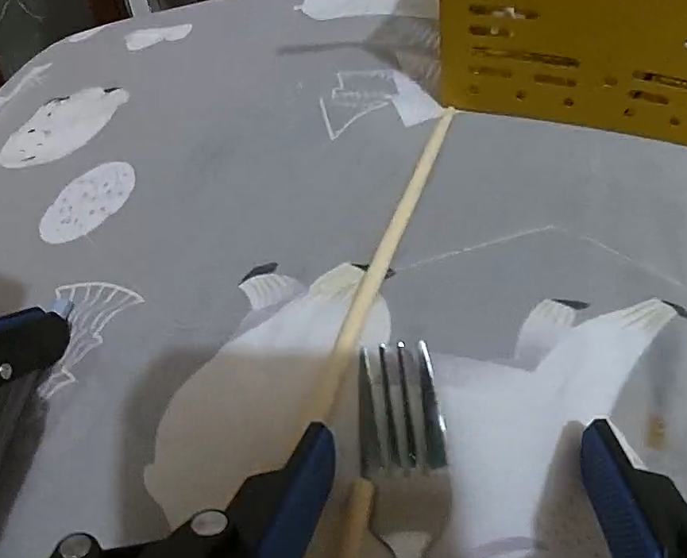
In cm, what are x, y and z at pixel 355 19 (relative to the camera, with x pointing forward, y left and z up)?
(30.4, 0.0, 17.8)

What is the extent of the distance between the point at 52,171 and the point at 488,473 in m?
0.29

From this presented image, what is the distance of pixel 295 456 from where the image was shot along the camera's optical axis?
0.337ft

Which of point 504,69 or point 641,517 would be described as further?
point 504,69

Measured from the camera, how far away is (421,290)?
156mm

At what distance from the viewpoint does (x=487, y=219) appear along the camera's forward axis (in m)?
0.17

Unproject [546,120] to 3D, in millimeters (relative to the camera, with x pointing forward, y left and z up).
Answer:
(209, -93, 77)

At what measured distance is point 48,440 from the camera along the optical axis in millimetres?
146

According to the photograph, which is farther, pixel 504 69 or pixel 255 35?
pixel 255 35

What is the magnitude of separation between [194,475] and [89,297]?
9.7 centimetres

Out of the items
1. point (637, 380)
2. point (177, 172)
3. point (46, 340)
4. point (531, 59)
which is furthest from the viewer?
point (177, 172)

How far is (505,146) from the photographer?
0.20 meters

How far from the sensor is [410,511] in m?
0.11

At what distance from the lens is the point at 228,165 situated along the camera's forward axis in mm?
221

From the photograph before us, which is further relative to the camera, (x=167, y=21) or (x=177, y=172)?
(x=167, y=21)

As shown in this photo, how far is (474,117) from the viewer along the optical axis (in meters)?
0.21

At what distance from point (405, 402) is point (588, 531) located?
0.06 meters

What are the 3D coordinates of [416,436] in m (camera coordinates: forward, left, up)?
(0.125, -0.019, -0.042)

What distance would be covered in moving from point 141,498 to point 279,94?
208 millimetres

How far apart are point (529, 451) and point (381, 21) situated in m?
0.28

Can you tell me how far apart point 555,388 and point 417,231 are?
75mm

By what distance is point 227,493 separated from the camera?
125 millimetres

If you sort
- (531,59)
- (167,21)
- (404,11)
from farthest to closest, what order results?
(167,21)
(404,11)
(531,59)
